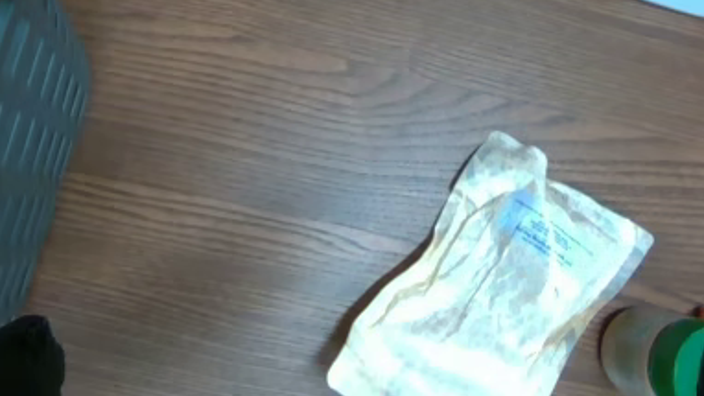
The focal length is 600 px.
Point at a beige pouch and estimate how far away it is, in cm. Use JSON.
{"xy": [467, 332], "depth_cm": 41.4}
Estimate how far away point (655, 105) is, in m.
0.489
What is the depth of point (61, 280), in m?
0.406
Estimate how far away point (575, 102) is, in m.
0.479
